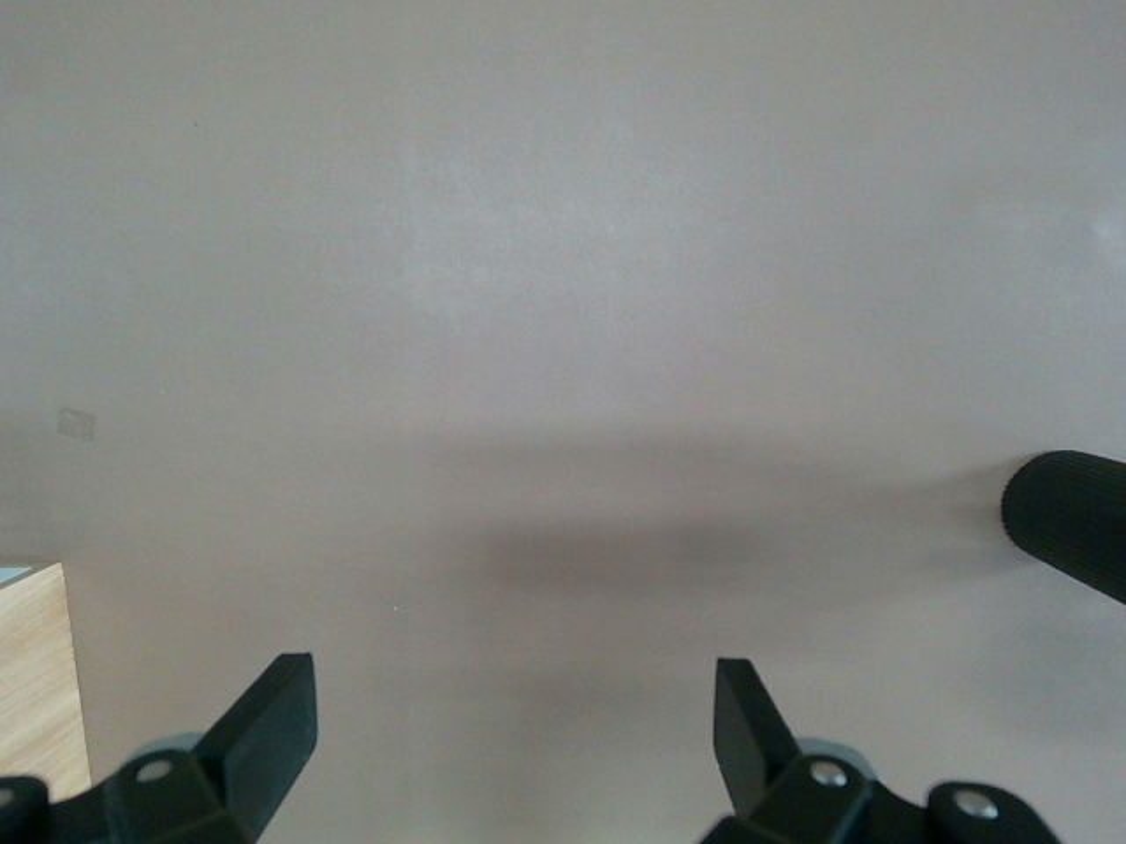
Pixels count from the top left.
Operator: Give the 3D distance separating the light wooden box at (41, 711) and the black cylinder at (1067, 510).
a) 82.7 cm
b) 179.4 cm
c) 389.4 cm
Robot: a)
